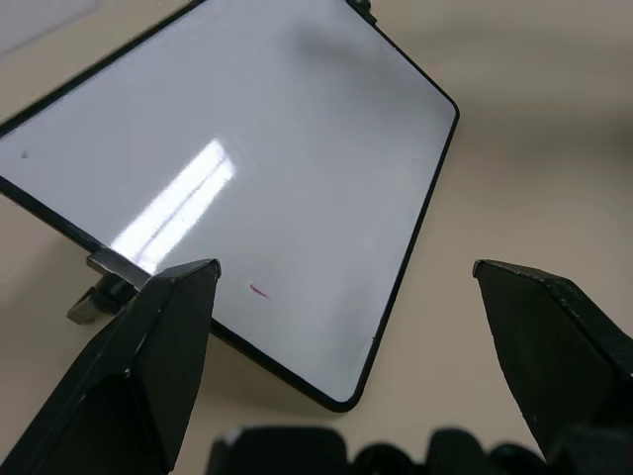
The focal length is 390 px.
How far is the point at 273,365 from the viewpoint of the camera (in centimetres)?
17.6

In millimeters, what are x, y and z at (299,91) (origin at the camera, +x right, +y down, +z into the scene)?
(-11, -94, 246)

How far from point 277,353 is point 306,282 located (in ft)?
0.128

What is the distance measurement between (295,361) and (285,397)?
0.029m

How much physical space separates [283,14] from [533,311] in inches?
10.30

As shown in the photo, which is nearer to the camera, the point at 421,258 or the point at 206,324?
the point at 206,324

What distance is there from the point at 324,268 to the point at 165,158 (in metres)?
0.096

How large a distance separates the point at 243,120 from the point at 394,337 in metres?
0.146

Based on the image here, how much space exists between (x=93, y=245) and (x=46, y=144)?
0.046m

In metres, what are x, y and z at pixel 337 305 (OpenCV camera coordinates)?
(0.011, 0.035, 0.205)

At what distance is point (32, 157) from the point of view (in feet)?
0.495

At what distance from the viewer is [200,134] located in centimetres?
19.7

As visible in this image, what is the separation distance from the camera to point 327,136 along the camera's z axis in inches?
9.67

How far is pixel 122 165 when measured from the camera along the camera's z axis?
0.170 meters

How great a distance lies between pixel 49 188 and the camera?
151 mm

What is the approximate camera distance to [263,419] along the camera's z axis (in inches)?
7.58

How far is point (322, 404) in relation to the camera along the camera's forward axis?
183 millimetres

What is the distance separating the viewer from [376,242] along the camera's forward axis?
234mm

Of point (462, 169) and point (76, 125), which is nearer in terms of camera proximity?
point (76, 125)

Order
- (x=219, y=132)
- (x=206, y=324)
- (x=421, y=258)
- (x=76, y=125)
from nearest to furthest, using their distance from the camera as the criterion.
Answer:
(x=206, y=324), (x=76, y=125), (x=219, y=132), (x=421, y=258)

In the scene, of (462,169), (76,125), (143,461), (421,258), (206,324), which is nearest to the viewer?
(143,461)

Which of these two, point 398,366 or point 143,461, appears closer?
point 143,461

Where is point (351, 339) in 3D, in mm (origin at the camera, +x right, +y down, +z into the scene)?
(18, 52, 201)
